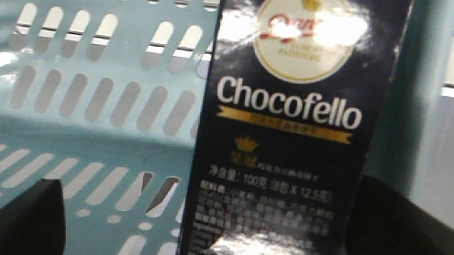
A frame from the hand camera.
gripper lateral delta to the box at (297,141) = right by 21 millimeters
